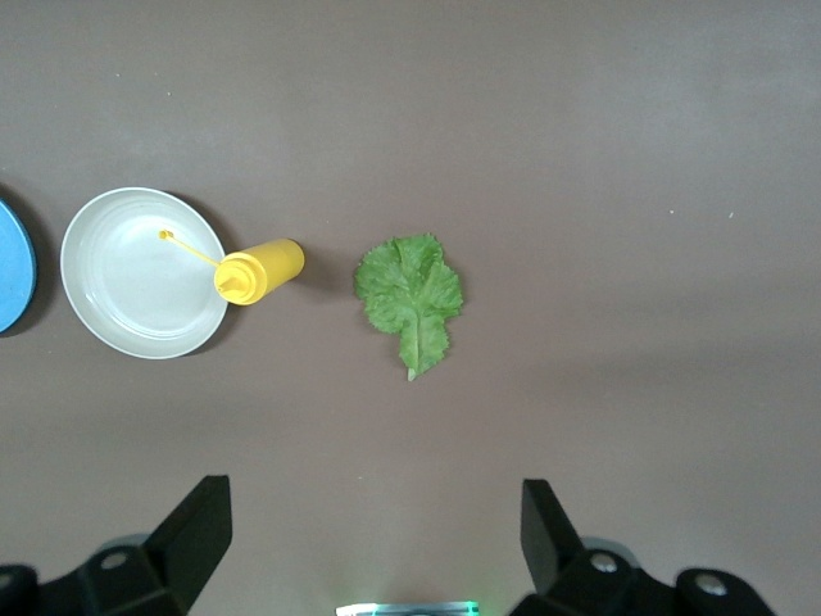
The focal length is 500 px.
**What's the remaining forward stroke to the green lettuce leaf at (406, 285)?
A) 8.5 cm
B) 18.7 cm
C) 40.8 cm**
C)

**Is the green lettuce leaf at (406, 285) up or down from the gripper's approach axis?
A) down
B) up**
B)

